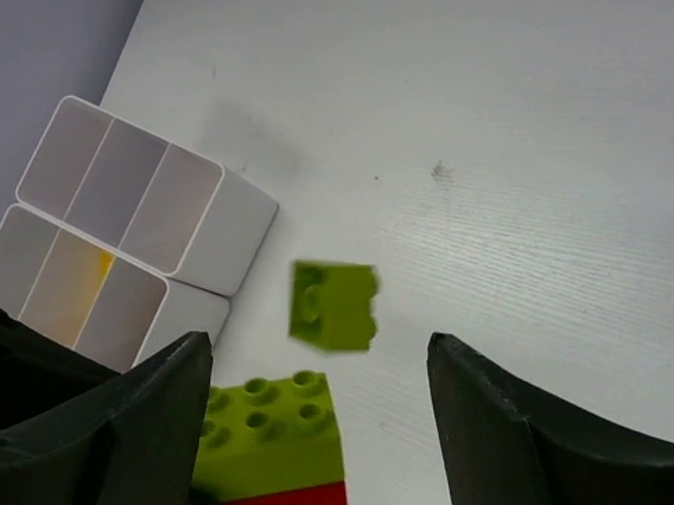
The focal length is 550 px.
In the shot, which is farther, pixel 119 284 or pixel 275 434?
pixel 119 284

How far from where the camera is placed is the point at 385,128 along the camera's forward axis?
1.411 ft

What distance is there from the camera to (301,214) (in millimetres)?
447

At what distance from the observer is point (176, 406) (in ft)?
0.379

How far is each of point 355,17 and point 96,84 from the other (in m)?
0.401

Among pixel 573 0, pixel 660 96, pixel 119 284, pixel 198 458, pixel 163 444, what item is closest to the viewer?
pixel 163 444

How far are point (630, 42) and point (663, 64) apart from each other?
0.027 metres

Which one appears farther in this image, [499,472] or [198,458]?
[198,458]

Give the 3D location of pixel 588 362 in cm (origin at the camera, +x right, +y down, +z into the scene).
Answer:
(13.9, 6.1, 30.7)

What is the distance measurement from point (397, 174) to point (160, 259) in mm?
199

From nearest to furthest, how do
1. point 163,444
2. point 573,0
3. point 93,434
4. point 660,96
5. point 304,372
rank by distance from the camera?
point 93,434 < point 163,444 < point 304,372 < point 660,96 < point 573,0

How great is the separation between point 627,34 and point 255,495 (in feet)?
1.153

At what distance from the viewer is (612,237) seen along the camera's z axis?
12.63 inches

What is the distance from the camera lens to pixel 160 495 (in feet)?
0.342

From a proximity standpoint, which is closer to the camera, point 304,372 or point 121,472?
point 121,472

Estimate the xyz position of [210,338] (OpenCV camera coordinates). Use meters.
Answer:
(-0.103, 0.071, 0.445)

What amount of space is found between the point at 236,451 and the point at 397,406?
0.213m

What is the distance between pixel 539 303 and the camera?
33.0 cm

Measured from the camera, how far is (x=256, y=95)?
1.707 feet

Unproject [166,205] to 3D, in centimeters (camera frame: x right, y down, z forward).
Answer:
(-13.4, -3.7, 42.8)

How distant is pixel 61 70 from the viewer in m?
0.673

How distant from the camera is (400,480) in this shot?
340 mm

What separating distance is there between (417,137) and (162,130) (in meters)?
0.305
